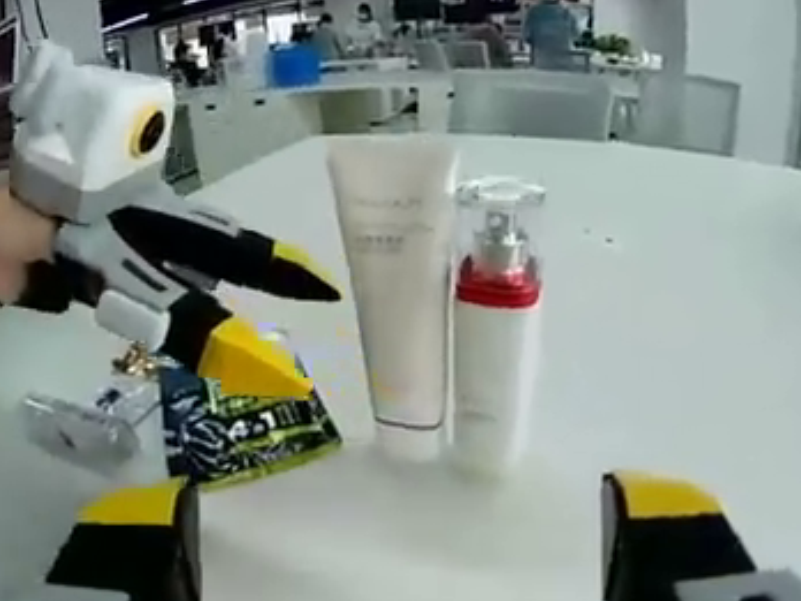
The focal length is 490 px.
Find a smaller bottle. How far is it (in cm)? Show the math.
Location: (500, 265)
Endpoints: (454, 326), (539, 327)
Apparent size = √((539 - 454)² + (327 - 326)²) = 85 px
Physical size ≈ 3.9 cm
Depth = focal length × physical size / apparent size = 490 × 3.9 / 85 = 22.5 cm
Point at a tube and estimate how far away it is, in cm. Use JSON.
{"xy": [397, 180], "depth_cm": 21.0}
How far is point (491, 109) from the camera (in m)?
1.232
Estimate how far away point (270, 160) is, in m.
1.032
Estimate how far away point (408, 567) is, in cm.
21.1
